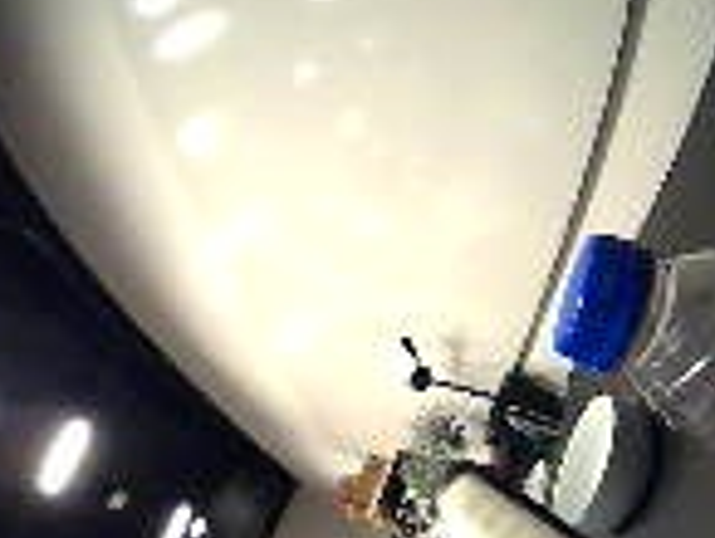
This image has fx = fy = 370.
pixel (115, 408) vs pixel (183, 129) nearer: pixel (183, 129)
pixel (124, 520) observed depth (metres): 3.15
pixel (252, 202) distance from lens (metres): 1.37
